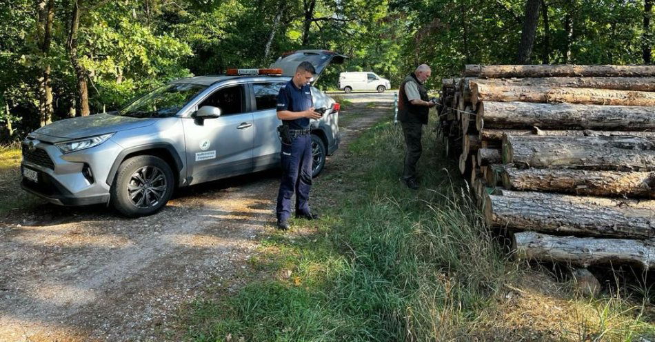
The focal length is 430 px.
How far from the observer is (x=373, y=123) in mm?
14250

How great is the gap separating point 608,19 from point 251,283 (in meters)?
10.9

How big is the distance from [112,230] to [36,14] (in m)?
7.63

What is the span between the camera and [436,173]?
7215mm

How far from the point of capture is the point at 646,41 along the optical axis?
1102 centimetres

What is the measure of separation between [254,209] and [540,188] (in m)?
3.47

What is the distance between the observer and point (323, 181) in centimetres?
710

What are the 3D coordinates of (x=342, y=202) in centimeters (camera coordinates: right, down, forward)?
(21, 44, 597)

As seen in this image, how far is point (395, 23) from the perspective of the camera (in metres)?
32.5

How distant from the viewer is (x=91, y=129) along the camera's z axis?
4992mm

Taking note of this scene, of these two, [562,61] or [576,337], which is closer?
[576,337]

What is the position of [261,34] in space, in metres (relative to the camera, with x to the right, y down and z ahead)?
(-2.75, -5.72, 17.86)

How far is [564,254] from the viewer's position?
13.1ft

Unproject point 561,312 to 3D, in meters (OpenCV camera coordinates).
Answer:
(1.89, 1.14, 3.45)

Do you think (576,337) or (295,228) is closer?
(576,337)

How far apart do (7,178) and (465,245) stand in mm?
7124

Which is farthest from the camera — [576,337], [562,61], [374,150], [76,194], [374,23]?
[374,23]

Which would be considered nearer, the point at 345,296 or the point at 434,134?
the point at 345,296

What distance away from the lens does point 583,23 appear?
428 inches

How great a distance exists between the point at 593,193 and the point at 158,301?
424cm

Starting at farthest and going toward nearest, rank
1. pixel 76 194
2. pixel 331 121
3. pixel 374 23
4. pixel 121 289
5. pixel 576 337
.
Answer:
pixel 374 23
pixel 331 121
pixel 76 194
pixel 121 289
pixel 576 337

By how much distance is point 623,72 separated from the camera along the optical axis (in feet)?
21.5

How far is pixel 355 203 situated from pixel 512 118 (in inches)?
89.2
